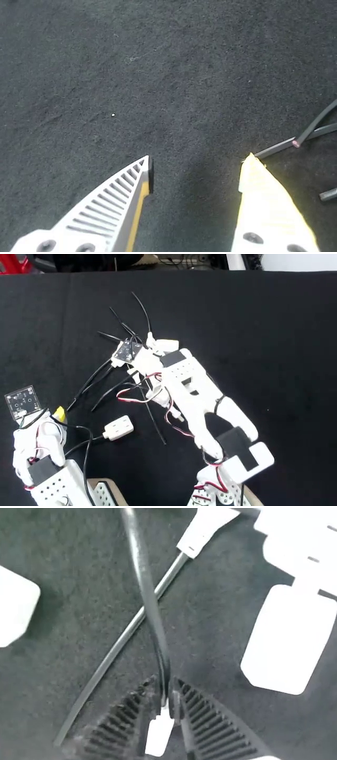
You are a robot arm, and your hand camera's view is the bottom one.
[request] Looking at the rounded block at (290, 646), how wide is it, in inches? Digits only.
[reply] 1.6
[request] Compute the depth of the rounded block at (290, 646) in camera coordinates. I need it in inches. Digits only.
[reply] 5.7
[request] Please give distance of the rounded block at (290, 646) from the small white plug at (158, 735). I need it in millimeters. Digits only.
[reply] 93
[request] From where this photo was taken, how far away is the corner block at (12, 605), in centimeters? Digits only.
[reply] 13.1
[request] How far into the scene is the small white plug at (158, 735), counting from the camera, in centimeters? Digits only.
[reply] 16.9
